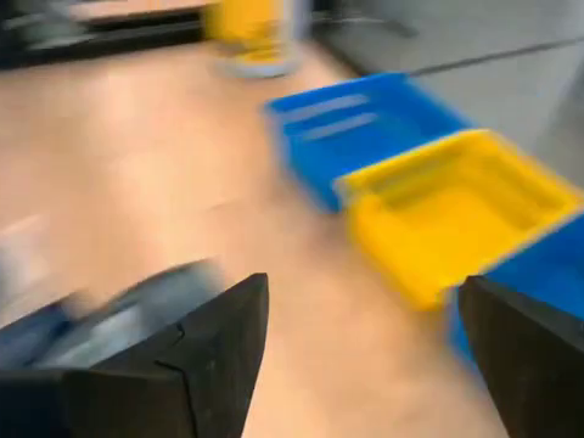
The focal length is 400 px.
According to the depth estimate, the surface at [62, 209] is 33.5cm from the camera.
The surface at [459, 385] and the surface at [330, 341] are 8.6cm apart.
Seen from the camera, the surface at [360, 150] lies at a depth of 39.7cm.
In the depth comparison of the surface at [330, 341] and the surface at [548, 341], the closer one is the surface at [548, 341].
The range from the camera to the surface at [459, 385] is 24.4cm.
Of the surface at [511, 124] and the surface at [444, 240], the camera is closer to the surface at [444, 240].
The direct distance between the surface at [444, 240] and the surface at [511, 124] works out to 212.7cm.
